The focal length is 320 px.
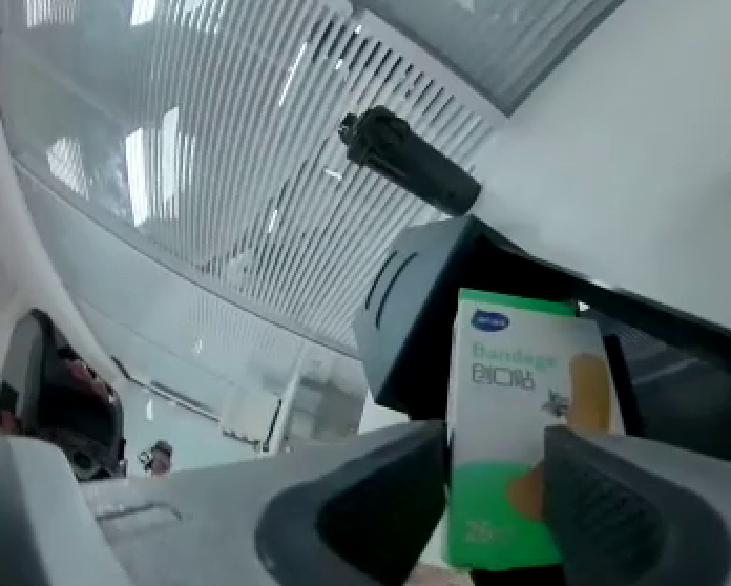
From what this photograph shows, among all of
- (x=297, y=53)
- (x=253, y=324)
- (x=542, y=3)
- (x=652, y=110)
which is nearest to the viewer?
(x=652, y=110)

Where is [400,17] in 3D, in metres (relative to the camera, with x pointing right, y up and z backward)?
(0.021, 0.451, -0.426)

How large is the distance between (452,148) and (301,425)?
2.461 m

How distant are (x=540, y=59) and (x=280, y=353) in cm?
154.0

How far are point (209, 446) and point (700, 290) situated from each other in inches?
112.77

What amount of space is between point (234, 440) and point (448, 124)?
5.821ft

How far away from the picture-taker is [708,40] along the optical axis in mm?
104

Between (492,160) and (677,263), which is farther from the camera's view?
(492,160)

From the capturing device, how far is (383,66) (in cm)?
50.2

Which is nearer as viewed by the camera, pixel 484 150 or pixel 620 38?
pixel 620 38

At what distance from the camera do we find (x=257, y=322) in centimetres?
140.2

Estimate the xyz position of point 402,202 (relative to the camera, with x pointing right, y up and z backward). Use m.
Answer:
(0.078, 0.209, -0.721)

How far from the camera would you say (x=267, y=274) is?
1110 millimetres

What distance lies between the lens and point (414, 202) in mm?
710

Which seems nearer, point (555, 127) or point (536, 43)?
point (555, 127)

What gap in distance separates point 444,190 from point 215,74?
582 mm

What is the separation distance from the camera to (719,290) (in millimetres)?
79

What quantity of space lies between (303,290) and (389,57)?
78.9 centimetres

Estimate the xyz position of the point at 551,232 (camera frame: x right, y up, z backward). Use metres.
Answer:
(0.147, 0.050, -0.222)

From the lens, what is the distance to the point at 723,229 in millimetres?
82

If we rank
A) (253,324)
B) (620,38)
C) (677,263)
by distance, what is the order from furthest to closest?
1. (253,324)
2. (620,38)
3. (677,263)

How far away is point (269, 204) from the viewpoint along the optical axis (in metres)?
0.862

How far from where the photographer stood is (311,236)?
0.905 meters
